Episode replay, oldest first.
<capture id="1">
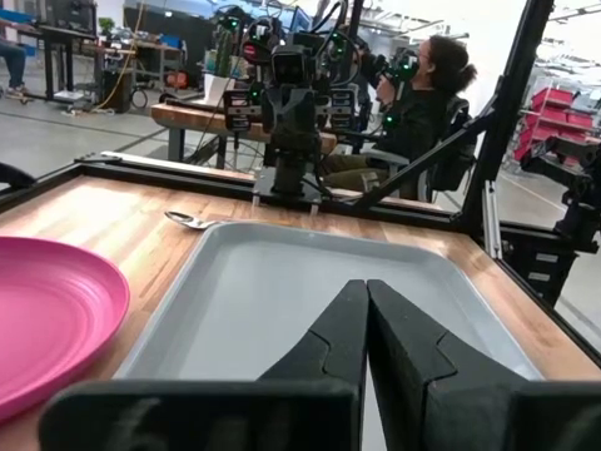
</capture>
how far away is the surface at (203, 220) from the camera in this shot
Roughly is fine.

633 mm

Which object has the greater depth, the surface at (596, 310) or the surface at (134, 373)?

The surface at (596, 310)

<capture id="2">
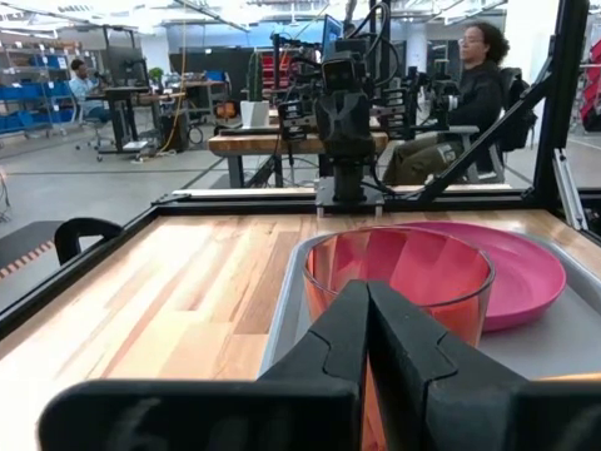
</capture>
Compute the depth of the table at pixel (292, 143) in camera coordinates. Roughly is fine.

1683 mm

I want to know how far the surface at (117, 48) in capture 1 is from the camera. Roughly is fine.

4769 mm

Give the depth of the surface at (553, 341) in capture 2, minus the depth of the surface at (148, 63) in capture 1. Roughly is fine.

-4536 mm

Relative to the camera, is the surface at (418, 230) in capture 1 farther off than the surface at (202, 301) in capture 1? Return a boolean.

True

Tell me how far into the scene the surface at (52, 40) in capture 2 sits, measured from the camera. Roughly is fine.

4896 mm

